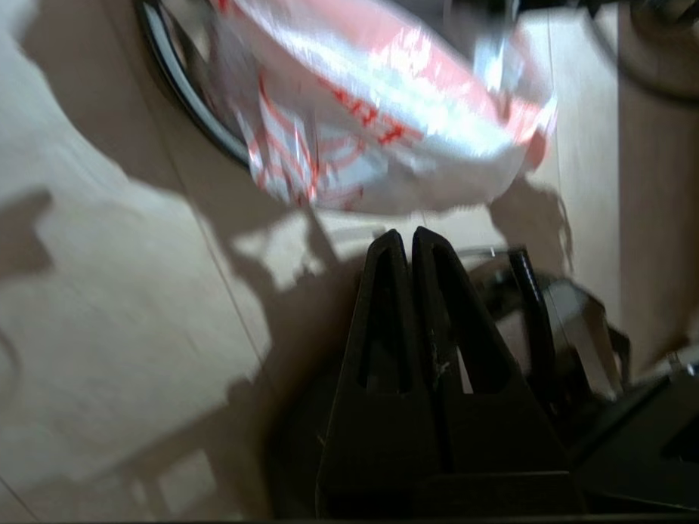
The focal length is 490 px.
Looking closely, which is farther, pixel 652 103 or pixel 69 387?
pixel 652 103

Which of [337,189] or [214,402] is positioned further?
[214,402]

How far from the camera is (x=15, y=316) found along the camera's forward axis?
52.4cm

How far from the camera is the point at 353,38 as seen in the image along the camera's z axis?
9.59 inches

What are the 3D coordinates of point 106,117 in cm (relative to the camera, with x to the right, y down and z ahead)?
(-25.7, -15.4, 52.8)

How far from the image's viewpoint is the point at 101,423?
584mm

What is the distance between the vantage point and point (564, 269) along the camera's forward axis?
895 mm

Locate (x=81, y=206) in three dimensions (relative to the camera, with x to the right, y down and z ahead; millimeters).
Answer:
(-283, -59, 525)

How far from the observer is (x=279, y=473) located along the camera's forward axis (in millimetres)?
663

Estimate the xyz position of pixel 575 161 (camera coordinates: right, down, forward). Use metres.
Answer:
(0.406, -0.180, 0.870)

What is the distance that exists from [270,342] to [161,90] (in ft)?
1.093

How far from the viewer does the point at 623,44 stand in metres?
0.887

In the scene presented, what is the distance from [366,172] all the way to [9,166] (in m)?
0.408

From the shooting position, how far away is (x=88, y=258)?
0.538 m

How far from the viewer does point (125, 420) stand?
59.5cm

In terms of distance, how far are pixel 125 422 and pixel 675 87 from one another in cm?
113.3

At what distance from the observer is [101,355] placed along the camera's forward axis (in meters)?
0.566

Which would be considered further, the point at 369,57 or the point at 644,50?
the point at 644,50

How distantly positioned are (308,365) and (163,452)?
0.215m

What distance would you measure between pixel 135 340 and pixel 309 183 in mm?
378

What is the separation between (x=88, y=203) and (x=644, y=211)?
3.181 ft

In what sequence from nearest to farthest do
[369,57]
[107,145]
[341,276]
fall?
[369,57] < [107,145] < [341,276]

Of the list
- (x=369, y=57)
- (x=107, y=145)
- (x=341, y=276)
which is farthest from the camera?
(x=341, y=276)
